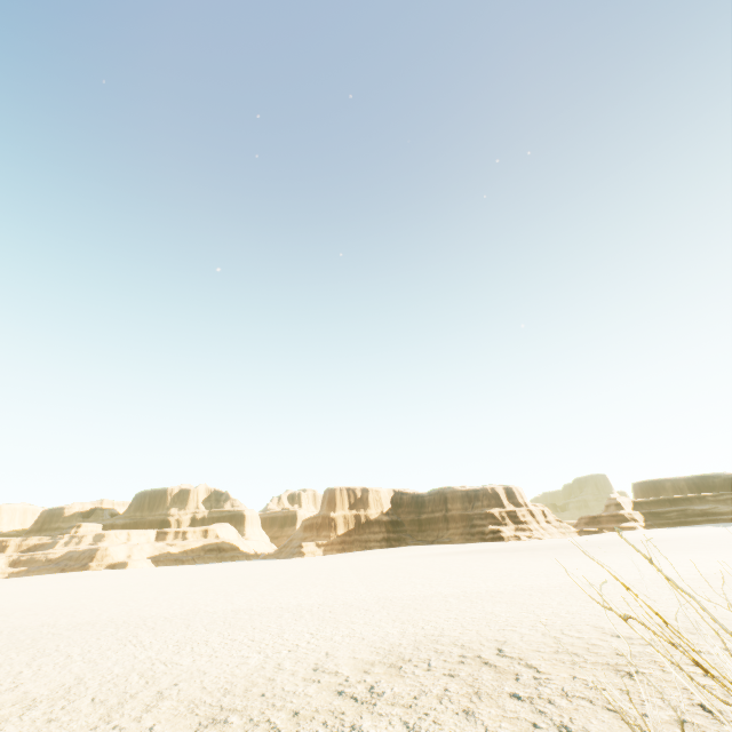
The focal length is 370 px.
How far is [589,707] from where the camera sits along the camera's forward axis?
2.77 m

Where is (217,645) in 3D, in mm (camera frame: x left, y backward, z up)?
(2295, -5672, -4334)

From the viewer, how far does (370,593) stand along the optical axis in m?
10.9

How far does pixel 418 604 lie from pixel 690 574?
7475mm

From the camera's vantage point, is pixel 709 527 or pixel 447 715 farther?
pixel 709 527

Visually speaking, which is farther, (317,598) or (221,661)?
(317,598)

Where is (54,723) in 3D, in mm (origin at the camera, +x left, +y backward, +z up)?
(2744, -3223, -3147)

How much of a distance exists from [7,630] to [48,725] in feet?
28.9

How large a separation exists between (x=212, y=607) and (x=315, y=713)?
9007mm

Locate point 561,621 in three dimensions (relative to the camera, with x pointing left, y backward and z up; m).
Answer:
(-2.95, -5.54, -3.87)

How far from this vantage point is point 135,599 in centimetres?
1433

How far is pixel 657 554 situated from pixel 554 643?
1839cm

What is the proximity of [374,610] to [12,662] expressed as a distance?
19.8ft

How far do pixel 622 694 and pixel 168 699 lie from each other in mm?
4096

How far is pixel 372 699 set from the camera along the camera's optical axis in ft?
10.6

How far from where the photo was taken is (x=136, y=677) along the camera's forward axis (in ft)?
14.3

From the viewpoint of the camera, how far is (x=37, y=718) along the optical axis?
3354 millimetres

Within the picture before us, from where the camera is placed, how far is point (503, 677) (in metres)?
3.49

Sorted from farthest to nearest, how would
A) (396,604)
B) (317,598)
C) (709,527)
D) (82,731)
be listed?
1. (709,527)
2. (317,598)
3. (396,604)
4. (82,731)

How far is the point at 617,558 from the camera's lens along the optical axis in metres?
16.6

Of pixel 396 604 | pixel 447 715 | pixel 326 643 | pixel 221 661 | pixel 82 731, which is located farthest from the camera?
pixel 396 604

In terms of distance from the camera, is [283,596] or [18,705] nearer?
[18,705]

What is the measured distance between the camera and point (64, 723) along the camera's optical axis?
321 centimetres
